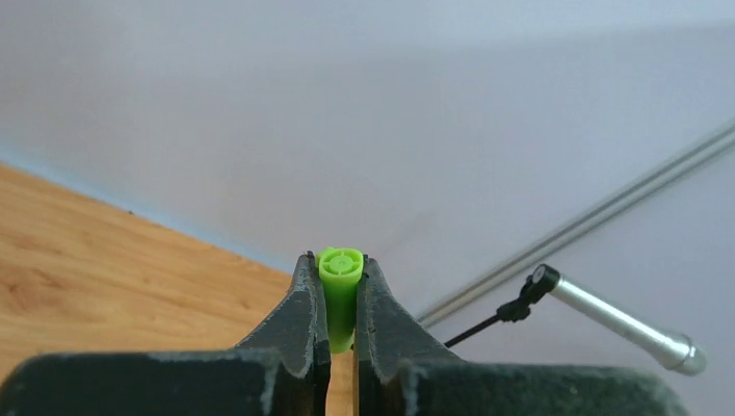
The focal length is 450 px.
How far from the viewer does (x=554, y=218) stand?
82.5 cm

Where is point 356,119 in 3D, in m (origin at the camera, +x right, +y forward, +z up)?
(-0.016, 0.582, 0.114)

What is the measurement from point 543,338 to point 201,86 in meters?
0.69

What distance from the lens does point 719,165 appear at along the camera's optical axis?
0.72 metres

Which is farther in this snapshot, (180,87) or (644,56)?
(644,56)

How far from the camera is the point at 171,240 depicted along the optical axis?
2.034 feet

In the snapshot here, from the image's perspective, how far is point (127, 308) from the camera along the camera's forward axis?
0.51 m

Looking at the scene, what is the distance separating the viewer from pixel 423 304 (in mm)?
951

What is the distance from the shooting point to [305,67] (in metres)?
0.52

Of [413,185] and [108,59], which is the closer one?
[108,59]

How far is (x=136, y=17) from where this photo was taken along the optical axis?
17.28 inches

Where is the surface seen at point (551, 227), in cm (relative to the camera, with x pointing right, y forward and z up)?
(33.9, 84.2, -3.6)

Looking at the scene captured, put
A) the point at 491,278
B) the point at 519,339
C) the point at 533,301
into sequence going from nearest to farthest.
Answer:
the point at 533,301
the point at 519,339
the point at 491,278

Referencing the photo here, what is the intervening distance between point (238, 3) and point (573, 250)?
2.259ft

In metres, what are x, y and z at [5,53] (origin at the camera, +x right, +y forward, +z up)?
(-0.364, 0.434, 0.155)

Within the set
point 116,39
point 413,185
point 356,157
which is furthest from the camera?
point 413,185

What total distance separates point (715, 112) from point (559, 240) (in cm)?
30.4

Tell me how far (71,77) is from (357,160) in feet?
1.16

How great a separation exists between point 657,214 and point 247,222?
2.174ft

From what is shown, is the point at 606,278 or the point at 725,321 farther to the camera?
the point at 606,278

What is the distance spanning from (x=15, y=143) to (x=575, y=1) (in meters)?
0.67

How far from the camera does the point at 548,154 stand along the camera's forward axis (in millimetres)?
701

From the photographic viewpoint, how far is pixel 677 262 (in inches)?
27.84
